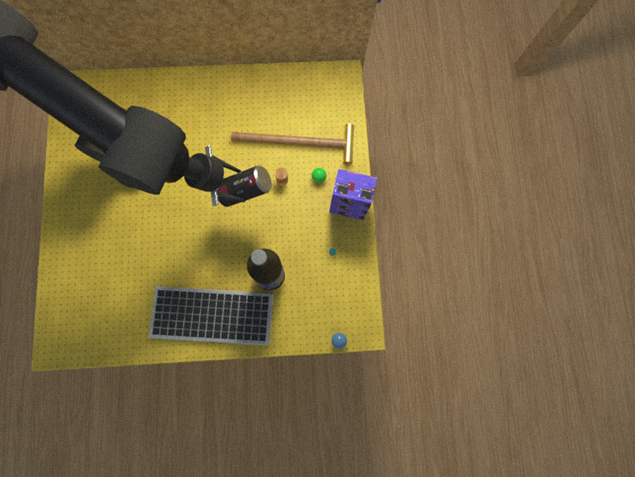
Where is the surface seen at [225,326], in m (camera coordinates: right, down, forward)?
(-0.232, 0.220, 1.144)

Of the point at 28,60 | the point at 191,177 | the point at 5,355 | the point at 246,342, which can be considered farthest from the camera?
the point at 5,355

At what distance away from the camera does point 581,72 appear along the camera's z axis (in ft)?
6.895

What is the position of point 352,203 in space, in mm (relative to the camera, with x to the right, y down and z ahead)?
(83, -85, 1098)

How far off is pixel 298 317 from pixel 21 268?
1.349 m

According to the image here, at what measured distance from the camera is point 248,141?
1.247m

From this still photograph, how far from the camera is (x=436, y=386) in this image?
1.802 metres

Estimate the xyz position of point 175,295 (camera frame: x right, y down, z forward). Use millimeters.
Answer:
(-360, 144, 1156)

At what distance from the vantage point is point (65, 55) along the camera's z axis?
1224mm

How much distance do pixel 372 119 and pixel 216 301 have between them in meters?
1.217

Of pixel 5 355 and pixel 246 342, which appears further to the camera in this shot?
pixel 5 355

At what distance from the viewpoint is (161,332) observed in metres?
1.137

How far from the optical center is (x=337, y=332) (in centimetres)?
114.2

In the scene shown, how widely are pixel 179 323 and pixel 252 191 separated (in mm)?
394

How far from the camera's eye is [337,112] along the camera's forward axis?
128.8 centimetres

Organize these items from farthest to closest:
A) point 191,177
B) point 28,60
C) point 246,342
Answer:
point 246,342 → point 191,177 → point 28,60

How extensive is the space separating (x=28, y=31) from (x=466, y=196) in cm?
165.1

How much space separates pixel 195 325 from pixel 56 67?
0.644 metres

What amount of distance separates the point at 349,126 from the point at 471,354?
43.46 inches

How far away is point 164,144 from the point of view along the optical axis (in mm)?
775

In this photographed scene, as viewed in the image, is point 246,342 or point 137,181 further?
point 246,342

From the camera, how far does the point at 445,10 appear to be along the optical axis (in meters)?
2.150

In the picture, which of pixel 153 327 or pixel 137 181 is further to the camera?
pixel 153 327
